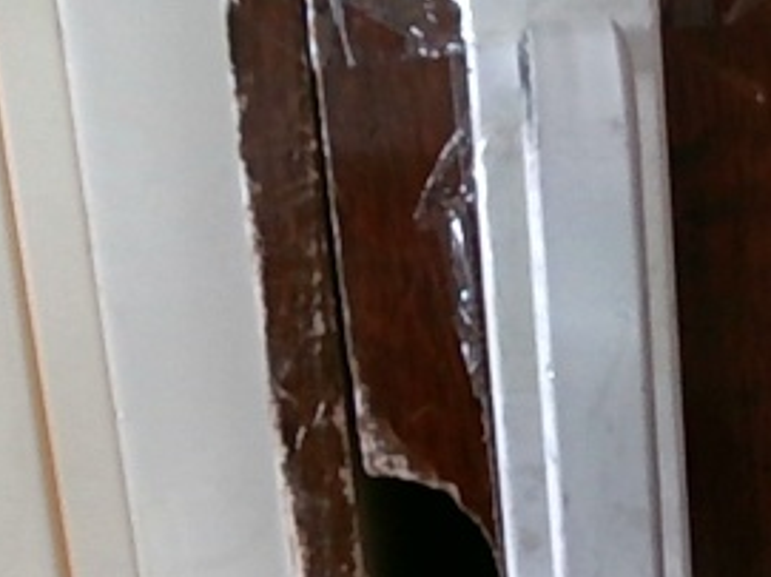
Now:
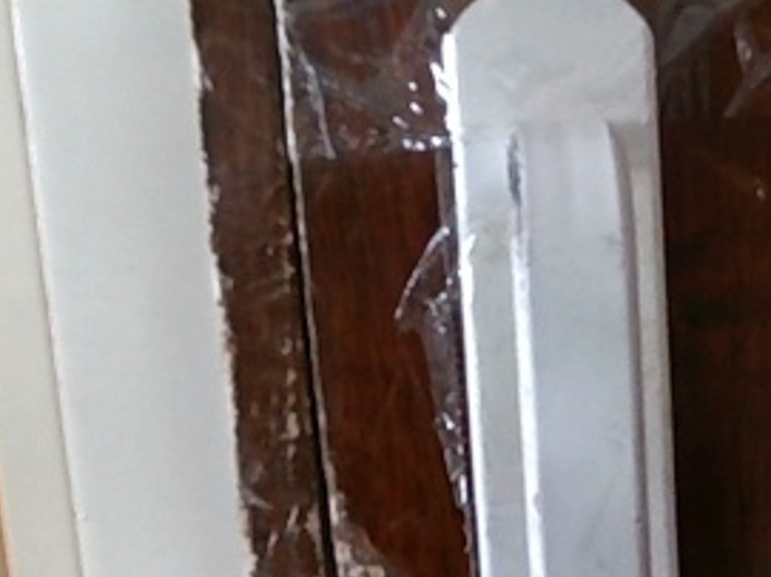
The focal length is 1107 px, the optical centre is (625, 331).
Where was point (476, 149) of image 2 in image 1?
[488, 54]
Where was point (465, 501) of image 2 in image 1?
[482, 392]
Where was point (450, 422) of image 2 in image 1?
[468, 316]
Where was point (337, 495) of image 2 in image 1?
[361, 388]
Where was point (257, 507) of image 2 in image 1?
[287, 401]
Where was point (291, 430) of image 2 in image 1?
[318, 327]
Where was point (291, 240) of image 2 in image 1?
[315, 146]
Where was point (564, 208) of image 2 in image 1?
[572, 104]
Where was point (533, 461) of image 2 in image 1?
[545, 345]
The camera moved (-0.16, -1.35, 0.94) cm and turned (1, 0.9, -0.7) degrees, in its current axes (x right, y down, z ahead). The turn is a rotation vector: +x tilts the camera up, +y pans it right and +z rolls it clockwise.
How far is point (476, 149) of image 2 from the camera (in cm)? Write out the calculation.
Match in image 1: (488, 54)
Lens distortion: small
Corrected for the turn = (488, 54) rotated by (-1, -0.9, 0.7) degrees = (474, 72)
Shift in y = 72 - 149 = -77 px
Pixels from centre = 72 - 331 = -259 px
Depth = (focal length * move down - pixels from centre * move ahead) / shift = (1107 * (-1.35) - (-259) * 0.94) / (-77) = (-1494.45 - (-243.46)) / (-77) = -1250.99 / (-77) = 16.2 cm
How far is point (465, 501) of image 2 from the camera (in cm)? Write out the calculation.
Match in image 1: (482, 392)
Lens distortion: small
Corrected for the turn = (482, 392) rotated by (-1, -0.9, 0.7) degrees = (463, 410)
Shift in y = 410 - 501 = -91 px
Pixels from centre = 410 - 331 = 79 px
Depth = (focal length * move down - pixels from centre * move ahead) / shift = (1107 * (-1.35) - 79 * 0.94) / (-91) = (-1494.45 - 74.26) / (-91) = -1568.71 / (-91) = 17.2 cm
